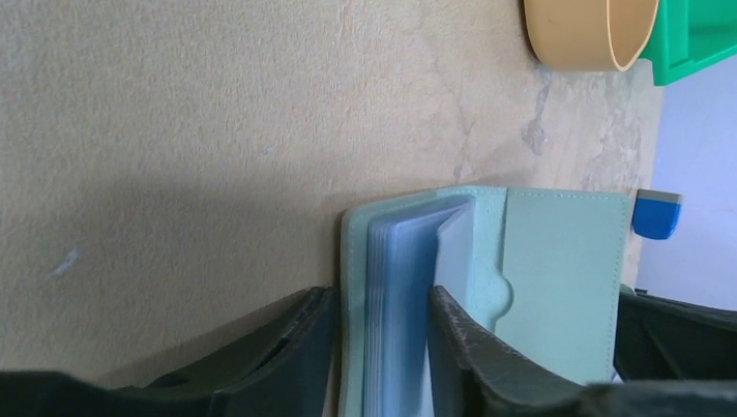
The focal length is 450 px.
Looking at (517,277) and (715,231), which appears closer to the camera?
(517,277)

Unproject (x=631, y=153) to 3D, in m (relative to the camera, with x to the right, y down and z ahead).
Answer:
(0.267, -0.056, 0.431)

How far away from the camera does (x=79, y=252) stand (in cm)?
10.1

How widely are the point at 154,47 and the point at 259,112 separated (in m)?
0.030

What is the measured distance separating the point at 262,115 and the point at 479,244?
0.122 m

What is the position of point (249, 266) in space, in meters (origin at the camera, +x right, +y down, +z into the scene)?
(-0.034, 0.017, 0.132)

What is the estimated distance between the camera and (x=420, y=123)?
179 millimetres

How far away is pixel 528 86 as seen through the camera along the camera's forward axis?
242 mm

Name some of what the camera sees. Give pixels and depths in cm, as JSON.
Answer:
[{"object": "green bin", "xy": [712, 21], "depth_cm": 35.1}, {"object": "tray", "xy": [587, 21], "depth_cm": 19.8}]

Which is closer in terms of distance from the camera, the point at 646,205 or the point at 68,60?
the point at 68,60

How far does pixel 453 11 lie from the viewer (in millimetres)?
183

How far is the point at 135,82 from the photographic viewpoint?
0.103 meters

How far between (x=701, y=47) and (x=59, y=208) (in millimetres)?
433

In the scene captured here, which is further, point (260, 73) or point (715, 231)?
point (715, 231)

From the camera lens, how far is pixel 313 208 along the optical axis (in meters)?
0.146

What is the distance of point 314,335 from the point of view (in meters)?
0.110

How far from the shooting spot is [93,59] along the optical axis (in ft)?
0.319

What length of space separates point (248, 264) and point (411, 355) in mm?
73
